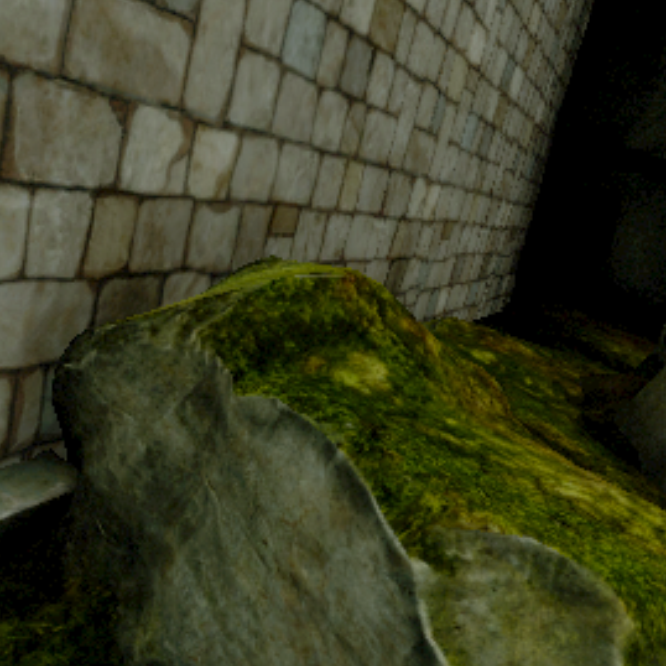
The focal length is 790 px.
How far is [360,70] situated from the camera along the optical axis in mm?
5120

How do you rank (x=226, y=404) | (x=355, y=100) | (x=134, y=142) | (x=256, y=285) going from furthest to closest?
(x=355, y=100)
(x=134, y=142)
(x=256, y=285)
(x=226, y=404)

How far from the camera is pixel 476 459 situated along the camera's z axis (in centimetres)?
239

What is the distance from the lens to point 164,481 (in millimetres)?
2671

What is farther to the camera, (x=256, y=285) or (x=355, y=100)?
(x=355, y=100)

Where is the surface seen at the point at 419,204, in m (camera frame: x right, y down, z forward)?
(0.77, -1.12, 7.18)

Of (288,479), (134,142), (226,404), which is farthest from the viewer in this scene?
(134,142)

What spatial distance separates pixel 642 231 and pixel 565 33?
2.85m

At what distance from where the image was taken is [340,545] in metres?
1.93

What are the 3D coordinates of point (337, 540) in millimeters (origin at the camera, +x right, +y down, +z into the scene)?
(12, 527, 1946)

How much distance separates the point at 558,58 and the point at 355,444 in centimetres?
1006

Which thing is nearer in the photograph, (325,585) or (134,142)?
(325,585)

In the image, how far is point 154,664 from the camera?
245 cm

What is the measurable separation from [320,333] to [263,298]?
0.83 feet

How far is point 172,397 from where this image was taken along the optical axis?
275 cm

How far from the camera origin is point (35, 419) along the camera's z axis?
3210 mm

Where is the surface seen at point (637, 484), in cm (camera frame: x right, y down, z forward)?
(164, 83, 422)

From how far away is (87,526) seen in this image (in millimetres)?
3008

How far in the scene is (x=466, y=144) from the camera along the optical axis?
800 cm

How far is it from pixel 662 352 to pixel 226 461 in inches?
157

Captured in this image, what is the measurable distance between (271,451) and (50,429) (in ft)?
4.73

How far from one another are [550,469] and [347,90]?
3.15 m

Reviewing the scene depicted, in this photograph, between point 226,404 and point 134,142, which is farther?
point 134,142
